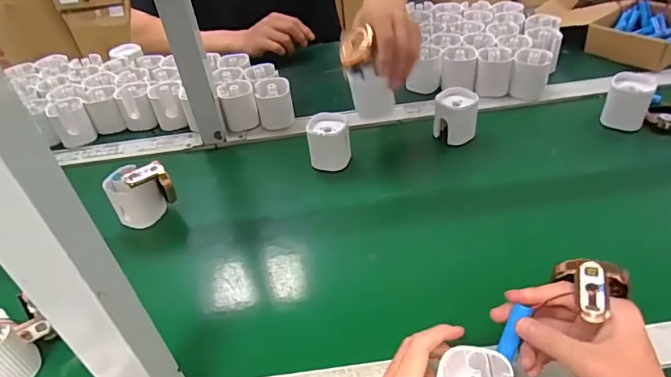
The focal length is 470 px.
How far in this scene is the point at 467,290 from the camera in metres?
0.763

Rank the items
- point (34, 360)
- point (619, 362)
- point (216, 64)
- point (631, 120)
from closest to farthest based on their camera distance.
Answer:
1. point (619, 362)
2. point (34, 360)
3. point (631, 120)
4. point (216, 64)

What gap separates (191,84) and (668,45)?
768mm

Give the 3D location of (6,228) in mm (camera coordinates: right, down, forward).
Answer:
(-172, 21, 244)

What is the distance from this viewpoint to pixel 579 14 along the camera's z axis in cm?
96.3

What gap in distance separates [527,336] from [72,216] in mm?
316

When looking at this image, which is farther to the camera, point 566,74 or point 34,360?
point 566,74

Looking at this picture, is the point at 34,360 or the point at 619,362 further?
the point at 34,360

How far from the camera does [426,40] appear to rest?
0.836 meters

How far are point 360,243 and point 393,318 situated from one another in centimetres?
12.9

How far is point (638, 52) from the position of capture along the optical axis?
0.807m

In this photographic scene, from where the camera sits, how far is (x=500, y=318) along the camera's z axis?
36.5cm

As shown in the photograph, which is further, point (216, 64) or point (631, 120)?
point (216, 64)

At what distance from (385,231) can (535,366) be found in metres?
0.387

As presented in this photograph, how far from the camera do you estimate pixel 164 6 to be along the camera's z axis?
607mm

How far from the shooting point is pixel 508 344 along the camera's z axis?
0.360 m

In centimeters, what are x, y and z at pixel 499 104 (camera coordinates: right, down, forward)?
(28.1, -14.4, 80.0)

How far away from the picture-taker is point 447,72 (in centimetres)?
78.8

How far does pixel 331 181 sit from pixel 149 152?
0.299 m

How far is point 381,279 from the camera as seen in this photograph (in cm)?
72.7

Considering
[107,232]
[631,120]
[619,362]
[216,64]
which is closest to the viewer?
[619,362]

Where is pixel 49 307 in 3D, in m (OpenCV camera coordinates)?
(-0.174, 0.072, 0.284)

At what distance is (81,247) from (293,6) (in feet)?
3.339
